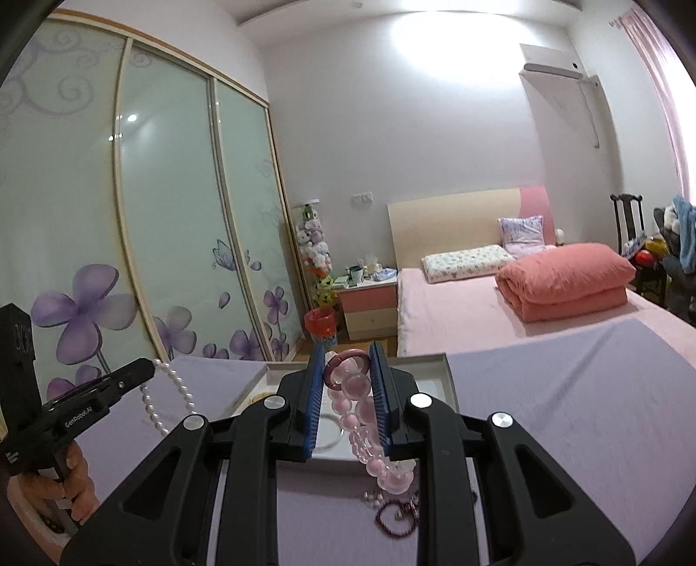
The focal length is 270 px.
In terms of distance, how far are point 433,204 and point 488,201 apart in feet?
1.570

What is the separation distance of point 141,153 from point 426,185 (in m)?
2.014

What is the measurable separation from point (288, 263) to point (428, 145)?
156.5cm

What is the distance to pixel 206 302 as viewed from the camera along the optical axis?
4.236 feet

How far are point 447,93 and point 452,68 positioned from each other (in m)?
0.298

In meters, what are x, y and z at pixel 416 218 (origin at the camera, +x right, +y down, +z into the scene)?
(0.562, -0.525, 2.098)

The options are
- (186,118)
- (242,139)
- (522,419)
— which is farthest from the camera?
(242,139)

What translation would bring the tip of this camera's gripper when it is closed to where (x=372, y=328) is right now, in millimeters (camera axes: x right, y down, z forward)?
(195, 327, 1977)

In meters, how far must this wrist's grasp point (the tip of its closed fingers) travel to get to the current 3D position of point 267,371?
0.400

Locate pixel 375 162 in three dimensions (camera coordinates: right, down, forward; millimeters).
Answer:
(230, -1010, 2098)

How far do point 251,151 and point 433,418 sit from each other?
86.76 inches

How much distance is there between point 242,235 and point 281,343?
84.0 centimetres

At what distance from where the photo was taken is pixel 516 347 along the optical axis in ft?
1.309

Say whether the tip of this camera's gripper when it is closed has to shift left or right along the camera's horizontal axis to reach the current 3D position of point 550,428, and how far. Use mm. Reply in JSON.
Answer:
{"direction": "right", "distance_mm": 241}

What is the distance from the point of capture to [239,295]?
5.231 feet

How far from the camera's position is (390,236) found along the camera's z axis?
7.332 feet

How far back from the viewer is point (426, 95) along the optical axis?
6.023ft

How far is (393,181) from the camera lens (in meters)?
2.109

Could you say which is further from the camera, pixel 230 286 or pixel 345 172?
pixel 345 172

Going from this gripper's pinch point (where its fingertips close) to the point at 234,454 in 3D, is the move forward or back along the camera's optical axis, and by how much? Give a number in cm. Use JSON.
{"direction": "back", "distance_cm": 7.7}

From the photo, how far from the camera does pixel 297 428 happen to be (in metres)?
0.069

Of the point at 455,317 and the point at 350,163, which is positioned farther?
the point at 350,163

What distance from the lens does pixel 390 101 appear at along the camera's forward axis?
6.297ft

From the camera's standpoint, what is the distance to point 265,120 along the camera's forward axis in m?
2.064

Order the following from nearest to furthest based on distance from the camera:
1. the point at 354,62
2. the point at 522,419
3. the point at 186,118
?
the point at 522,419
the point at 186,118
the point at 354,62

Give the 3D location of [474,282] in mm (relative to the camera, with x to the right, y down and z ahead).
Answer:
(818, -1, 1606)

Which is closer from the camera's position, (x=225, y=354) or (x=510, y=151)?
(x=225, y=354)
